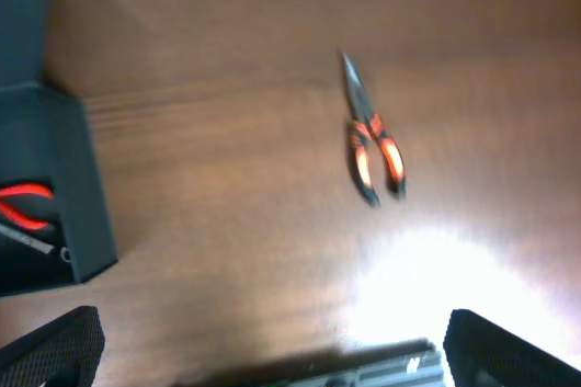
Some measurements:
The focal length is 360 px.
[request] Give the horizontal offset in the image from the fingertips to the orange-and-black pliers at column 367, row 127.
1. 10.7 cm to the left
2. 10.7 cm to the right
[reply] 2. 10.7 cm to the right
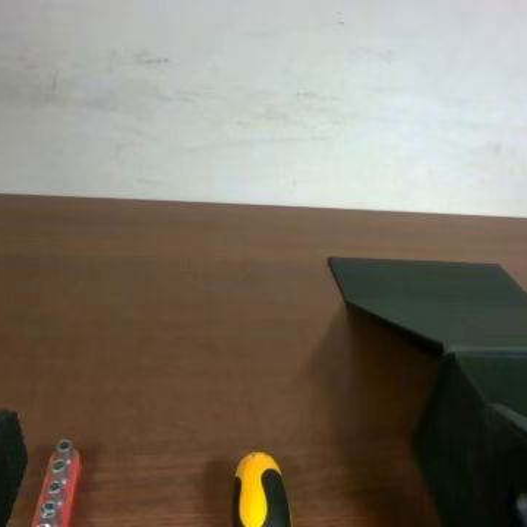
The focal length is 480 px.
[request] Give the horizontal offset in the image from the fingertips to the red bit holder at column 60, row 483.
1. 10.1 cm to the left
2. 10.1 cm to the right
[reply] 1. 10.1 cm to the left
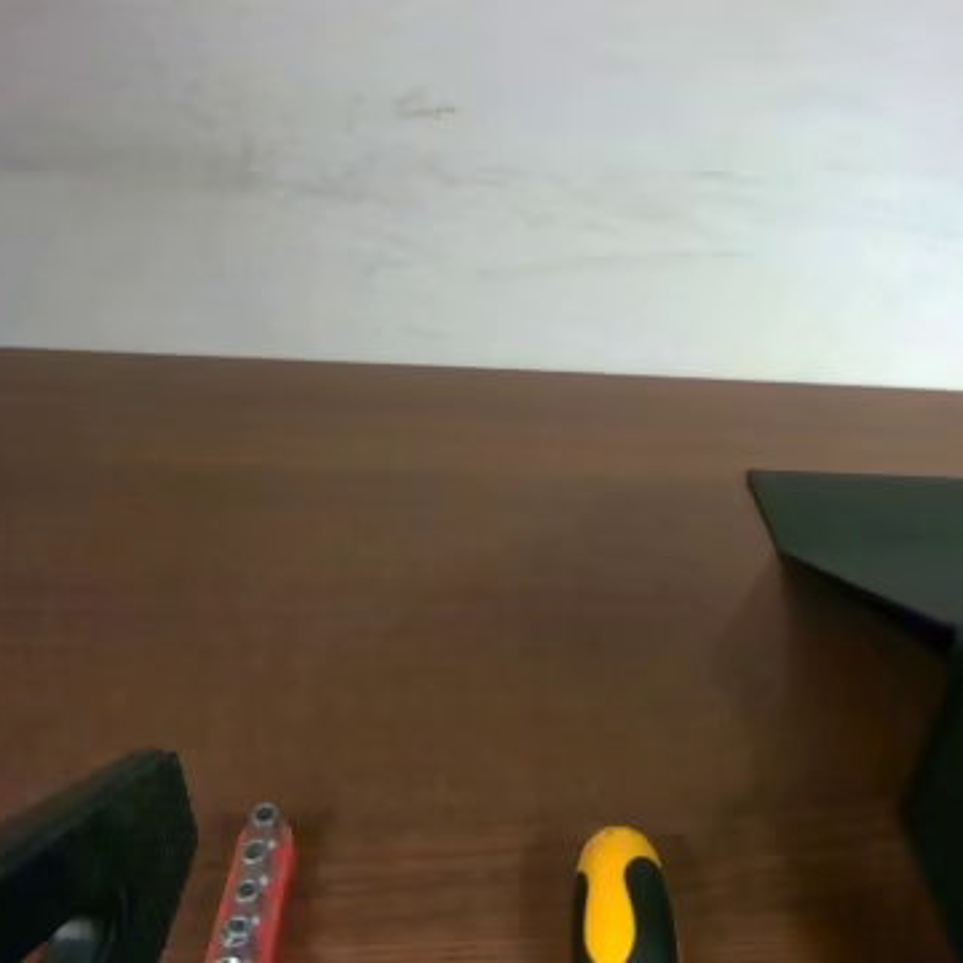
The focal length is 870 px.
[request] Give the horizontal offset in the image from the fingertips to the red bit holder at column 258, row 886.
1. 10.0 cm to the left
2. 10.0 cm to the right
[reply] 1. 10.0 cm to the left
